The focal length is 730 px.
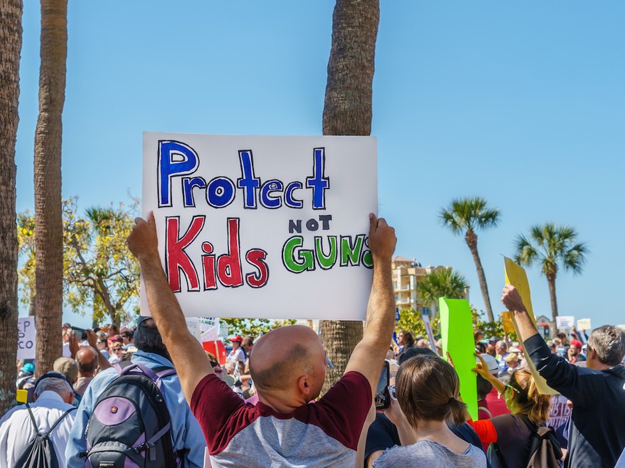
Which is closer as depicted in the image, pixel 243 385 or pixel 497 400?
pixel 497 400

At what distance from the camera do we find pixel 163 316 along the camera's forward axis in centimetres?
269

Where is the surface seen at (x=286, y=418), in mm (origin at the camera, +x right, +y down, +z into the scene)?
(-83, 596, 2365)

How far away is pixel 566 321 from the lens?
2830 cm

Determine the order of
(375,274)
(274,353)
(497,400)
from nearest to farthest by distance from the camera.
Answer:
(274,353) < (375,274) < (497,400)

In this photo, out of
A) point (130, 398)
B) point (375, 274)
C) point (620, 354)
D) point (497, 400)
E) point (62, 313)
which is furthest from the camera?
point (62, 313)

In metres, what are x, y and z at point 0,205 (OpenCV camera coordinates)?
(-2.50, -0.23, 5.87)

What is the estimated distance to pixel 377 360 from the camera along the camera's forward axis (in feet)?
8.39

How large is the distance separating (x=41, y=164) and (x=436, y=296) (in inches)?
1320

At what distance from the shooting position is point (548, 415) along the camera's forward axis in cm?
470

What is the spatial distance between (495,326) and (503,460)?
2887 centimetres

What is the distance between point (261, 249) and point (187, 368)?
0.82m

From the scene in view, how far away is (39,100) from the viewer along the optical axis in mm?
11312

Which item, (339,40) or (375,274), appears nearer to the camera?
(375,274)

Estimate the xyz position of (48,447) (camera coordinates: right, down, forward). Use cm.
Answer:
(-172, 139, 478)

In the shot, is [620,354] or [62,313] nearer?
[620,354]

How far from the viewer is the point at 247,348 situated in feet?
51.5

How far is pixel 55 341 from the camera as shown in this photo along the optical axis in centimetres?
1064

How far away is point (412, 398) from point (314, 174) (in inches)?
41.8

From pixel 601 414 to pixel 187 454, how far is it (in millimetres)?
2341

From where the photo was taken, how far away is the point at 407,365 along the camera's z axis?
3.28m

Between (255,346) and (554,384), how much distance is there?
2.30 metres

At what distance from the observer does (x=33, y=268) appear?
116 ft
